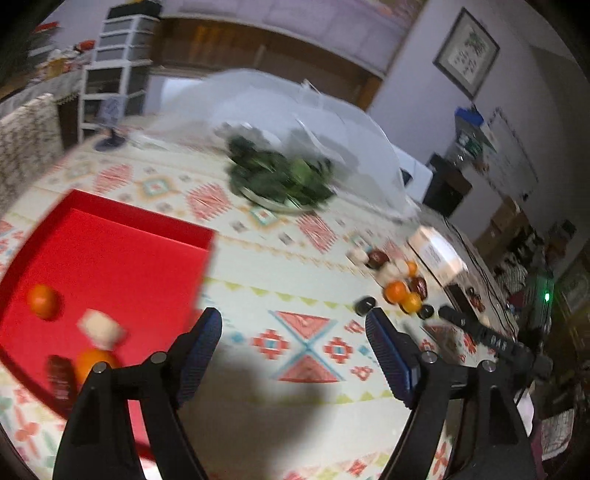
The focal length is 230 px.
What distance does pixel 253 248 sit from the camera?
293 millimetres

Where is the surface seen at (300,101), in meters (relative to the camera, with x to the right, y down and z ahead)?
(0.016, -0.363, 0.473)

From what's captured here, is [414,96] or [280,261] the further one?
[414,96]

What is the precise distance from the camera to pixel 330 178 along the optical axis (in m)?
0.430

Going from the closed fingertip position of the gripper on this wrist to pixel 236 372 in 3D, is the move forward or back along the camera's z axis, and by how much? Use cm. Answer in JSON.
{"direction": "forward", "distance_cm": 4.7}

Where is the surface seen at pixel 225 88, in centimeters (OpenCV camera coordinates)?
(-15.5, -36.5, 40.2)

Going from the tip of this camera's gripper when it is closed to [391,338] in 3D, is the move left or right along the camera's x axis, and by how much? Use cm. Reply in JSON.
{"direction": "right", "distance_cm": 4.1}

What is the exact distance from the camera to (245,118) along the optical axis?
0.480m

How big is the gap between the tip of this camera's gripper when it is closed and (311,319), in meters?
0.128

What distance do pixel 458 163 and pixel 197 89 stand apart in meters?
1.792

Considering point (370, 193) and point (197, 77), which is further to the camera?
point (197, 77)

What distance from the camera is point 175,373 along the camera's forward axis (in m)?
0.063

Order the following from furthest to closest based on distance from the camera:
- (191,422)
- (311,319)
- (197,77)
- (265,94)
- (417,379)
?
(197,77) > (265,94) > (311,319) > (191,422) > (417,379)

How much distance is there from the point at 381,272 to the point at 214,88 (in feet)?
1.662

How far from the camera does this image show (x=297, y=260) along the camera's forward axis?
30.7 centimetres

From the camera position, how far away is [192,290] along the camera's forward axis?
0.214 m

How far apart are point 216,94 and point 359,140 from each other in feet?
1.183

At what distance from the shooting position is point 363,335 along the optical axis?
259 millimetres

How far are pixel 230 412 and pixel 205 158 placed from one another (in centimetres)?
43.3

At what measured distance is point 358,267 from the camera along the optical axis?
0.350 metres

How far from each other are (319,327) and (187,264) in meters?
0.163

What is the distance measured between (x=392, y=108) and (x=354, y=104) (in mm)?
261

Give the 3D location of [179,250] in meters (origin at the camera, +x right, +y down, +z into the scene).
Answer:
(-0.133, 0.001, 0.239)

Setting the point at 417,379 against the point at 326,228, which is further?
the point at 326,228

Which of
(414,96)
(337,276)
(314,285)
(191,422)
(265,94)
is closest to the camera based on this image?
(191,422)

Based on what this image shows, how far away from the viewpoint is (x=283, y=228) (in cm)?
34.7

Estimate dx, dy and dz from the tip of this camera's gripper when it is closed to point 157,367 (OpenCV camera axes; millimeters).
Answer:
(-49, 7, -68)
